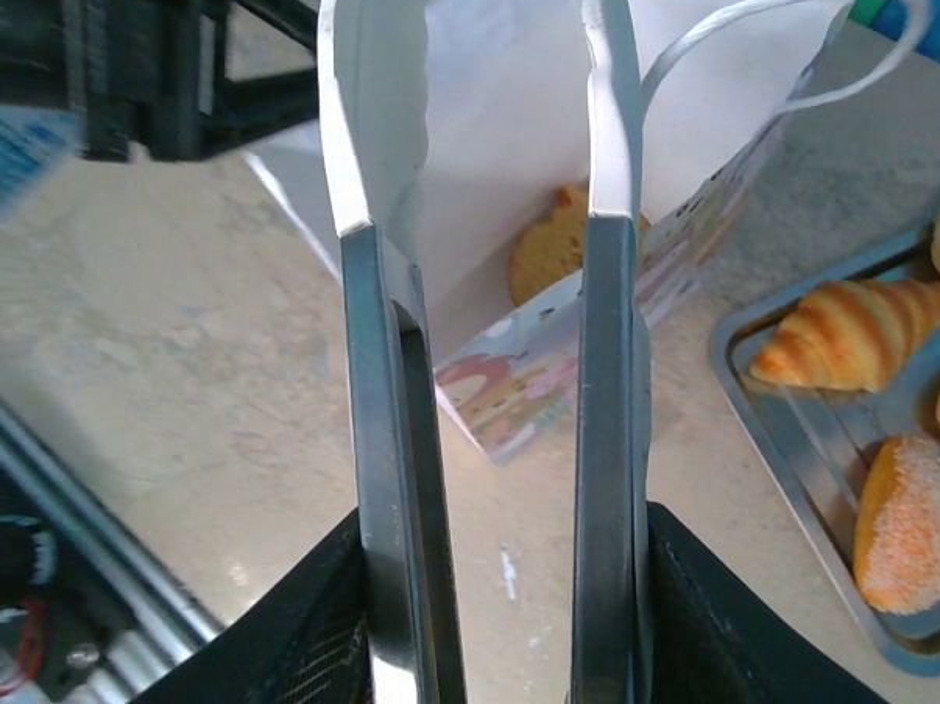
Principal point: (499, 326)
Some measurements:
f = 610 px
Q1. what's the x/y/z offset of the round bun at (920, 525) from the fingertips in m? camera axes: x right, y down, z forward
A1. (0.251, 0.087, 0.266)

Q2. vector from the fingertips to the striped golden croissant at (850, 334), camera axes (x right, y down, z forward), in m?
A2. (0.233, -0.028, 0.310)

